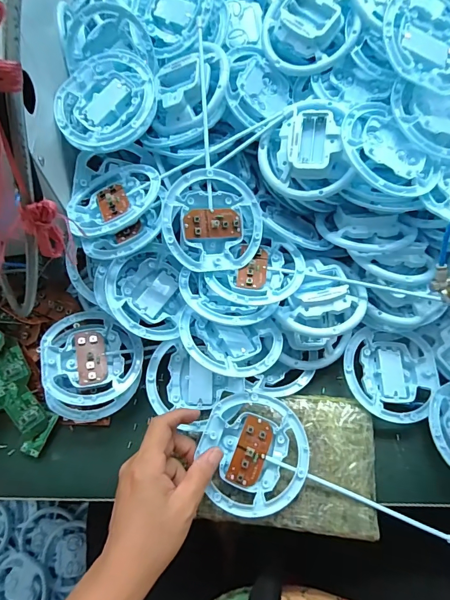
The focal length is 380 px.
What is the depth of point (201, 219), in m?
0.384
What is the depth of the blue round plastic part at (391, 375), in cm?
41.3
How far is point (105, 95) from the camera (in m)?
0.391
